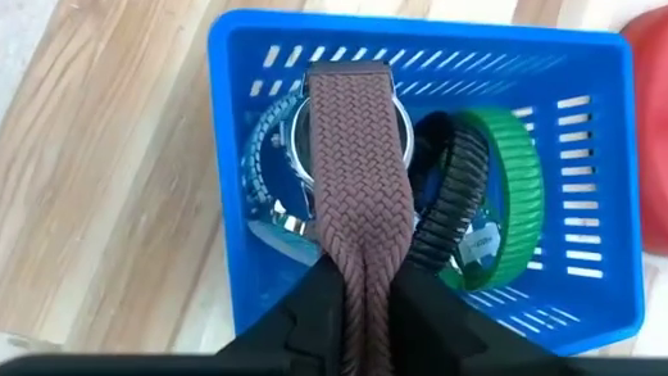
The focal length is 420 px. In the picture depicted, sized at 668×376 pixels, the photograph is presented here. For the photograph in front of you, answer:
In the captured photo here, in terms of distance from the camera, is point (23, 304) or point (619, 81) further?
point (619, 81)

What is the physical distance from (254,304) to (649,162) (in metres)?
0.21

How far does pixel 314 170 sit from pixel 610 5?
238 mm

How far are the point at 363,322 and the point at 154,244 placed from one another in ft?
0.31

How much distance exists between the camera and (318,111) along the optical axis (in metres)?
0.10

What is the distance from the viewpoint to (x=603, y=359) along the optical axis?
1.43 inches

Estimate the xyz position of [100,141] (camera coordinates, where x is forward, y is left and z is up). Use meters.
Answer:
(0.143, 0.082, 0.016)

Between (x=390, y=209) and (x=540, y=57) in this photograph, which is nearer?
(x=390, y=209)

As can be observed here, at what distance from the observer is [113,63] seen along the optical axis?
14.5cm

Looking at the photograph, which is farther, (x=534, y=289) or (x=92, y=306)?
(x=534, y=289)

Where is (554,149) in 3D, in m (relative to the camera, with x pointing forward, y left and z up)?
(0.181, -0.094, 0.016)

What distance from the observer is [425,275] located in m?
0.09

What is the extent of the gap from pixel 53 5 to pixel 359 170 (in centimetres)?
12.4

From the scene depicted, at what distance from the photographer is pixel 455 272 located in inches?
7.02

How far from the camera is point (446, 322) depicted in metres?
0.07

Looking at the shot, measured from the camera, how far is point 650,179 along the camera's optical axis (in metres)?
0.21

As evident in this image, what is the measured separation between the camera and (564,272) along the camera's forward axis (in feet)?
0.59
